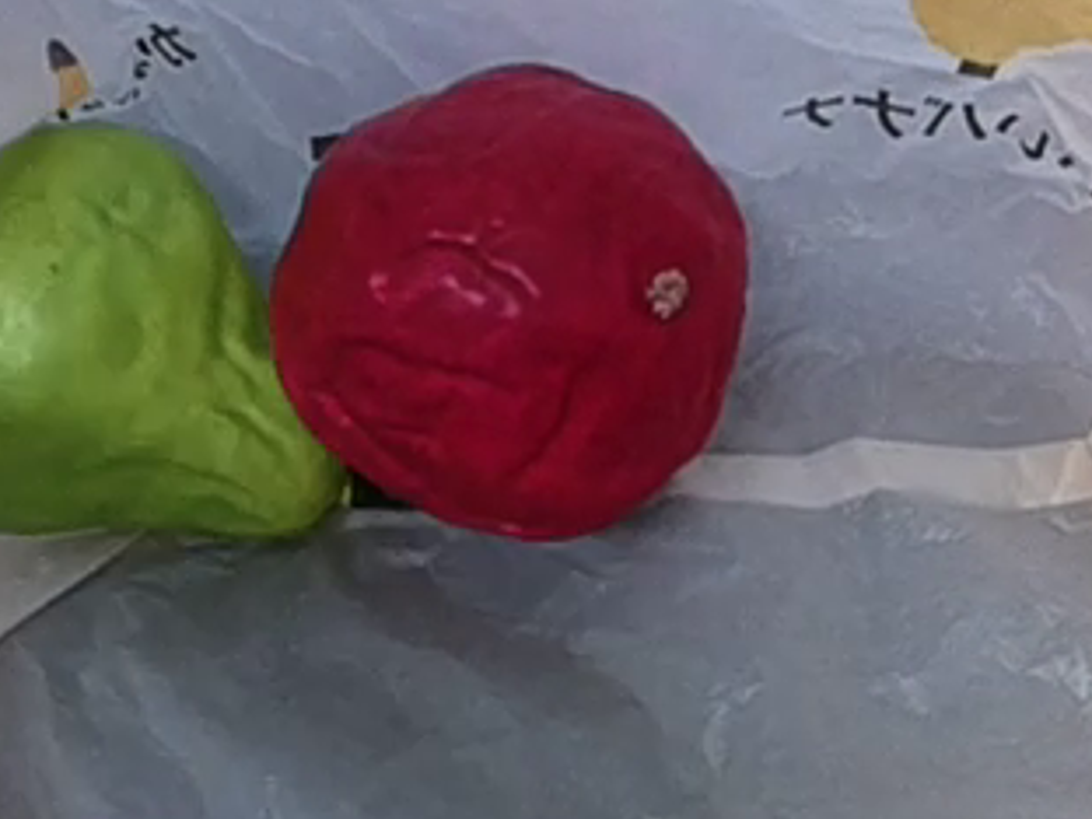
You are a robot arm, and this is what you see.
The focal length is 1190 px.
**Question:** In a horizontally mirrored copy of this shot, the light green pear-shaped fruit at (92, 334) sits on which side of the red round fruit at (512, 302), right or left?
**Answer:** right

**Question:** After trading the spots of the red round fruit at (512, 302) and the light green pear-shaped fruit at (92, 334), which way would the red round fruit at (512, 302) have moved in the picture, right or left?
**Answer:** left

